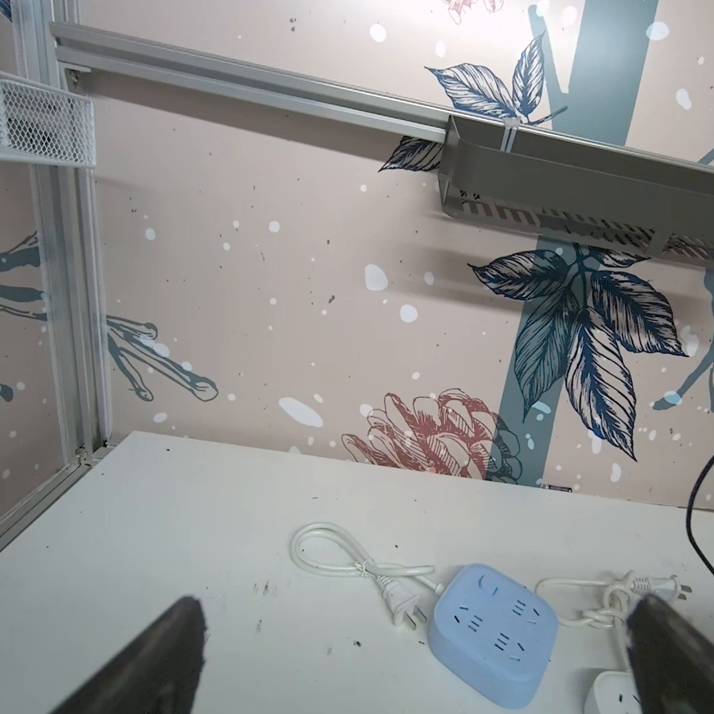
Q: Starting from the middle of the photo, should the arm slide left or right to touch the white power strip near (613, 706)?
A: right
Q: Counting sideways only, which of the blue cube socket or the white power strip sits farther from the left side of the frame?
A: the white power strip
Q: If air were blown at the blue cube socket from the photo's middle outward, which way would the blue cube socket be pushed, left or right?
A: right
